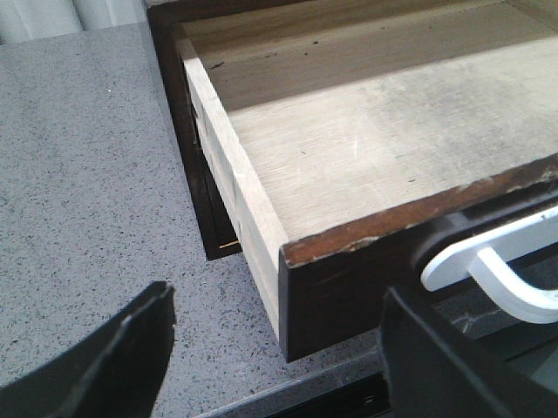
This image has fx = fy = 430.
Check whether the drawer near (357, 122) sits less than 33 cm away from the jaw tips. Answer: yes
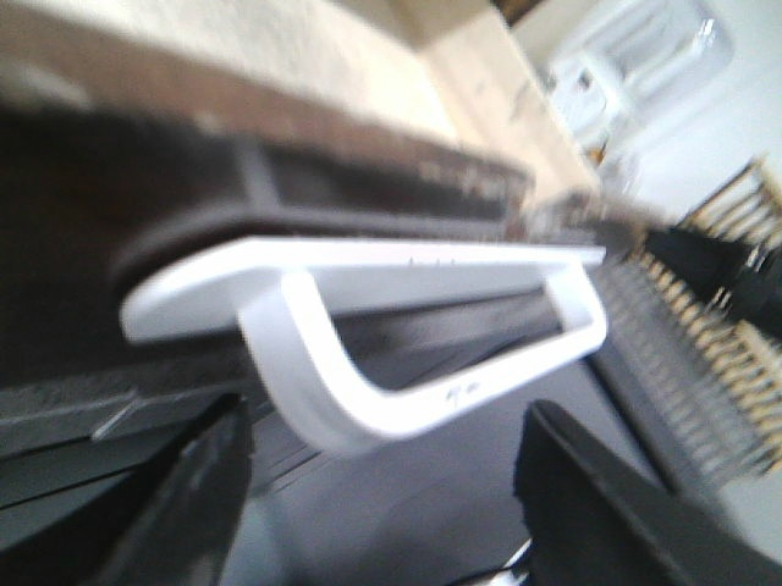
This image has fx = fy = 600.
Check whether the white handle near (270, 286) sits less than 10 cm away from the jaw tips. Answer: yes
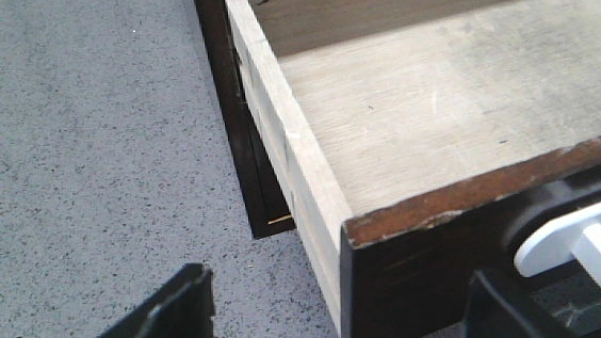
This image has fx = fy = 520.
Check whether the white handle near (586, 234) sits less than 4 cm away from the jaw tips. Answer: no
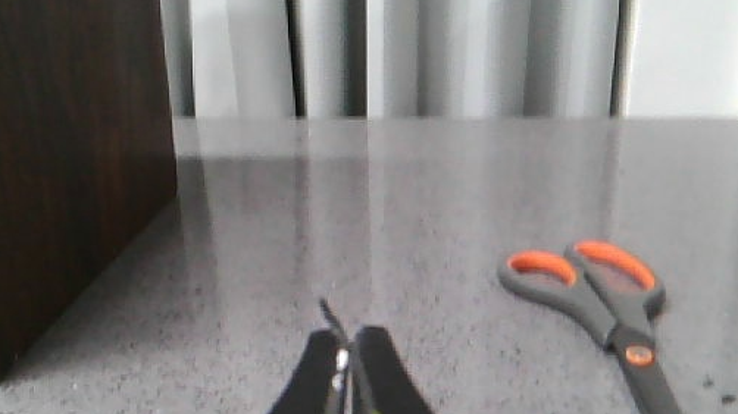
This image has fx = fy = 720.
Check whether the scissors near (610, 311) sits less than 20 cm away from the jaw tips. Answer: no
